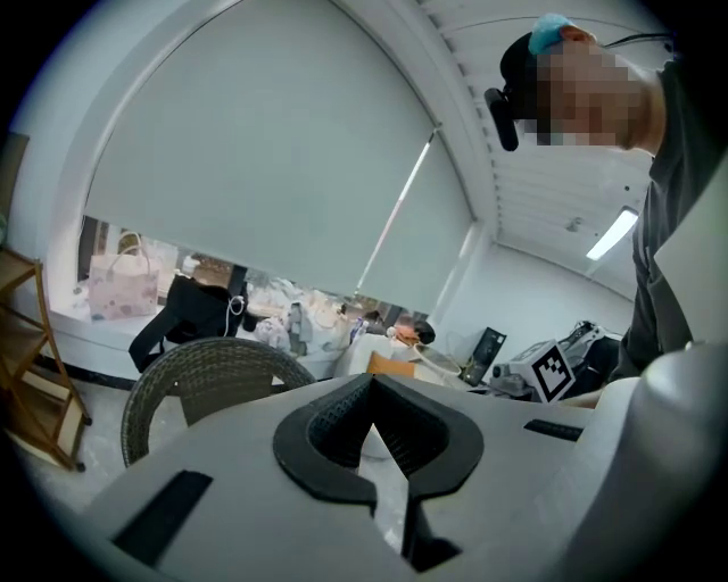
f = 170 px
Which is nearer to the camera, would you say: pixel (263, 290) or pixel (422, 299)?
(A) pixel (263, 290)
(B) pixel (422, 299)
(A) pixel (263, 290)
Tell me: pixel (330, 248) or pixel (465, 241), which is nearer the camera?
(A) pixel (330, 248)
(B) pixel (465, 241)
(A) pixel (330, 248)
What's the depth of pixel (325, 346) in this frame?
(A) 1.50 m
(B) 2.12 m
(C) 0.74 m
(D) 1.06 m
(D) 1.06 m
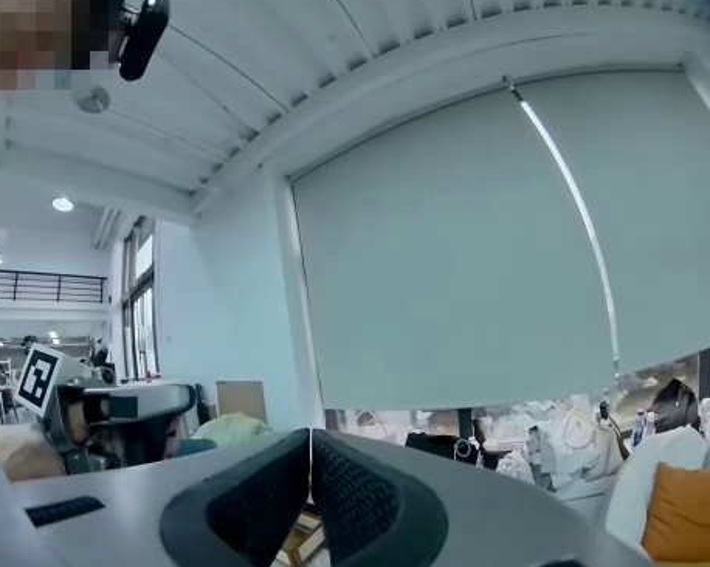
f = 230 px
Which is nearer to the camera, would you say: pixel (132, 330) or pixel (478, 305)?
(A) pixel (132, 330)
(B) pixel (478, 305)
(B) pixel (478, 305)
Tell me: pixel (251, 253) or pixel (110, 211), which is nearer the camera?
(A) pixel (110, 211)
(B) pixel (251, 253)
(B) pixel (251, 253)
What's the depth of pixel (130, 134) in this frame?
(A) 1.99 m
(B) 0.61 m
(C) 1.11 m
(C) 1.11 m
